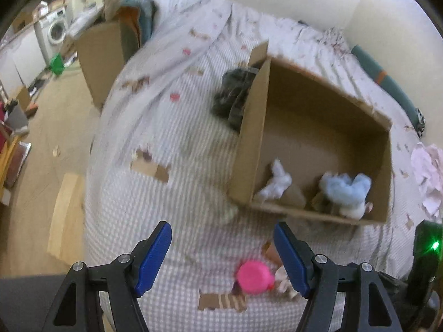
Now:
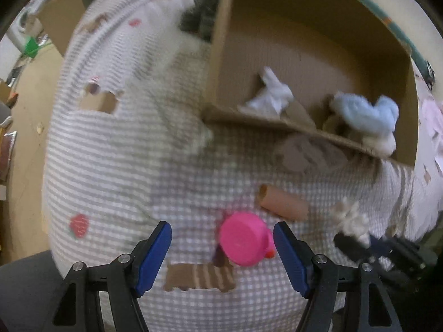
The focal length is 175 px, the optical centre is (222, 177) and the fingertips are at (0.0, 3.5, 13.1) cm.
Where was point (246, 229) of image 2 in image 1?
[256, 270]
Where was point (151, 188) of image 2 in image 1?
[196, 241]
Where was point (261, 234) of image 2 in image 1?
[265, 273]
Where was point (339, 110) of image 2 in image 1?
[324, 189]
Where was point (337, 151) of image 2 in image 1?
[317, 222]
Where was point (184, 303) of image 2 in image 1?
[211, 319]
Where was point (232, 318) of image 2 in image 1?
[243, 331]
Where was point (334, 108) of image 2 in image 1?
[321, 187]
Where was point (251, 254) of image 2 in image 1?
[258, 285]
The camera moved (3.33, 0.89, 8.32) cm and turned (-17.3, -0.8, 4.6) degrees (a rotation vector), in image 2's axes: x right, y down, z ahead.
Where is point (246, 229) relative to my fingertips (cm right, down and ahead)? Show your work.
Same point in image 1: (256, 270)
Lens distortion: too large to triangulate
Estimated depth ≈ 13.1 cm
Right of the camera ≈ 1.9 cm
Down from the camera ≈ 4.1 cm
Offset = (right, down, depth) - fingertips = (1.9, 4.1, 13.1) - (0.0, 3.5, 13.1) = (1.9, 0.6, 0.0) cm
If I closed now, would that point be between the fingertips? yes
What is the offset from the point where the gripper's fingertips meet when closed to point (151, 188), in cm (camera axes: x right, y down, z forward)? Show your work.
Same point in image 1: (196, 241)
Lens distortion: small
Corrected for the turn = (196, 241) rotated by (17.3, 0.8, -4.6) degrees = (203, 187)
Shift in x = 203 - 151 = 52 px
Pixels from centre = 203 - 222 = -19 px
Depth = (focal length · move right - pixels from centre · move ahead) / shift = (175 · 3.33 - (-19) · 8.32) / 52 = (582.75 - (-158.08)) / 52 = 740.83 / 52 = 14.2 cm
Right of the camera ≈ -6.1 cm
Down from the camera ≈ 1.0 cm
Offset = (right, down, depth) - fingertips = (-6.1, 1.0, 14.2) - (0.0, 3.5, 13.1) = (-6.1, -2.5, 1.1) cm
If I closed now, would that point be between the fingertips? no
